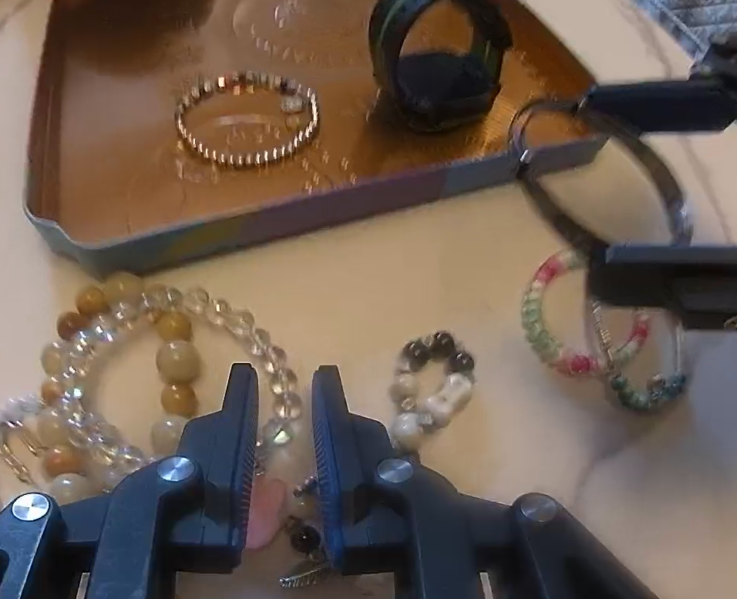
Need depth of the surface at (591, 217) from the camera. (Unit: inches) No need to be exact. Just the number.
7
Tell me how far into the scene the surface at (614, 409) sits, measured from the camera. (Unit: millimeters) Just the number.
147
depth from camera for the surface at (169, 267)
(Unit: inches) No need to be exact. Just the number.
6
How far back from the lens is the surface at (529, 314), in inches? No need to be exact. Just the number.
6
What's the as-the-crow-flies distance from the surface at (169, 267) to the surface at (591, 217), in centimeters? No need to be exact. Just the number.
16
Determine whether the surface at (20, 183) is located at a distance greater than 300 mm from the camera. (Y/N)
N
